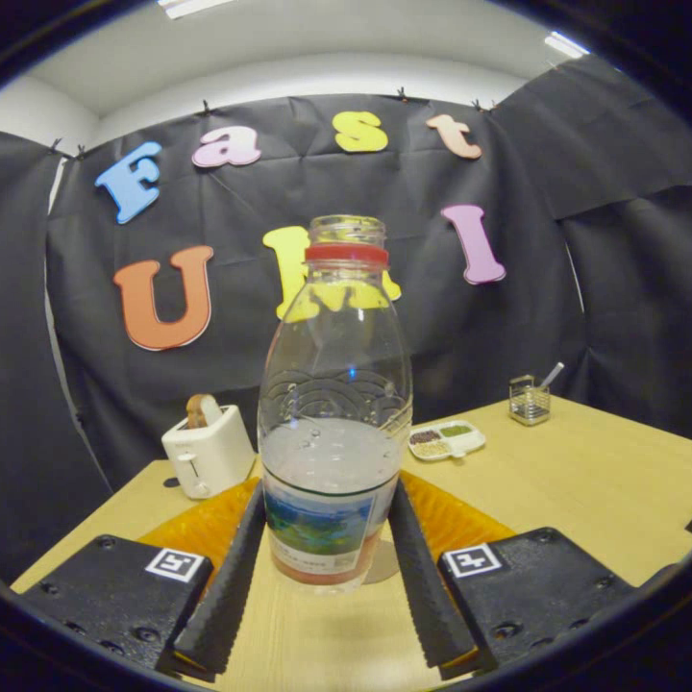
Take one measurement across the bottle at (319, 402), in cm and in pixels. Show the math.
True span ~ 5.2 cm
Endpoints: (260, 398), (410, 409)
Span in pixels = sqrt((410 - 260)**2 + (409 - 398)**2) = 150 px
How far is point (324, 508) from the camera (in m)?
0.098
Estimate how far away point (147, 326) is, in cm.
77.3
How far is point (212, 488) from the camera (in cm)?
50.5
